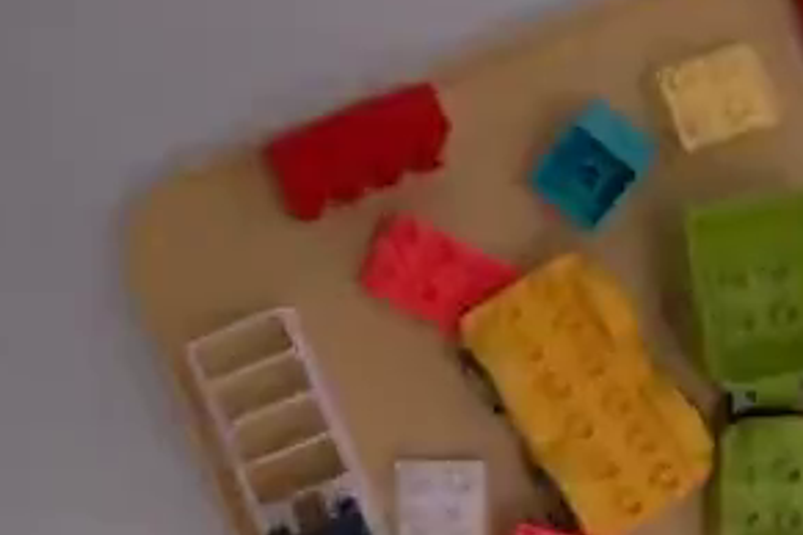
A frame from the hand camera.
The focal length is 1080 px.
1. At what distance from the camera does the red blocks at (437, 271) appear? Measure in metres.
about 0.396 m
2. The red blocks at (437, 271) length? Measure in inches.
about 1.8 in
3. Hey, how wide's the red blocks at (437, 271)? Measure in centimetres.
about 3.3 cm
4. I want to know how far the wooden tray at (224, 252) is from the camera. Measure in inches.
about 15.8 in
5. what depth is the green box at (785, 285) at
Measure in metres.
about 0.390 m
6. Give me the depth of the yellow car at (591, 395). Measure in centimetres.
about 38.2 cm
